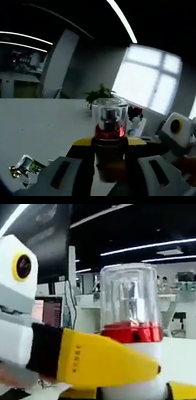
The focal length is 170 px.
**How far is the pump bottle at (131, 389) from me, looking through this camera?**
0.08 metres

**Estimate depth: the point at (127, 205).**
2.84 metres

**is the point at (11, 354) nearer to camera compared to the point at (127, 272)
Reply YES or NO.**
YES

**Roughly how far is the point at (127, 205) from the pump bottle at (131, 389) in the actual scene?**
3.35 metres

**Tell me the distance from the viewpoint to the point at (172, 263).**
5.21 metres

